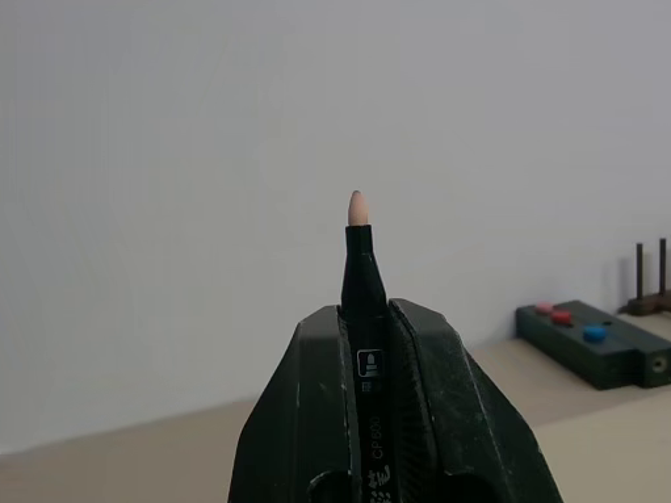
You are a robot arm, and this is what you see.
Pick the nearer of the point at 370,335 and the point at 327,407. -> The point at 327,407.
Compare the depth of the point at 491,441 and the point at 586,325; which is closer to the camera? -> The point at 491,441.
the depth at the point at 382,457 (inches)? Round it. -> 3 in.
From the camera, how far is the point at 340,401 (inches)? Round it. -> 3 in.
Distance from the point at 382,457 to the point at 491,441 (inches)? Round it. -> 1 in.
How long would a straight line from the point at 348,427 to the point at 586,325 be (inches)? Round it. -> 24 in.
